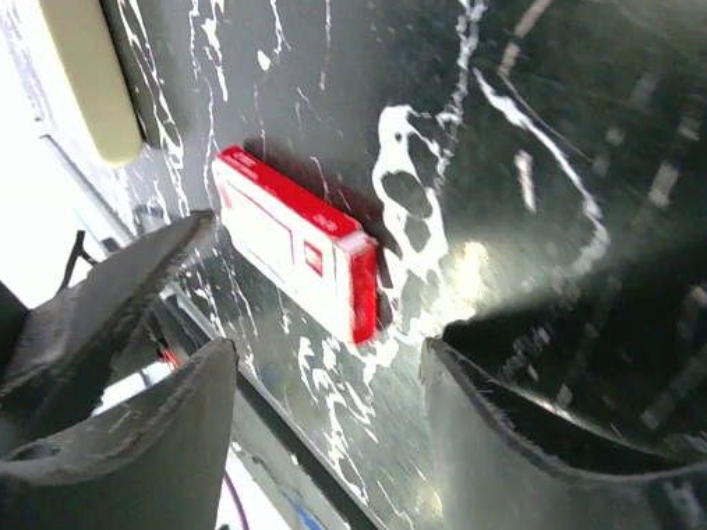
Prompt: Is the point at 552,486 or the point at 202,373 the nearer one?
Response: The point at 552,486.

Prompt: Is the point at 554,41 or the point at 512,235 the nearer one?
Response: The point at 554,41.

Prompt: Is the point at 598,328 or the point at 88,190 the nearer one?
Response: The point at 598,328.

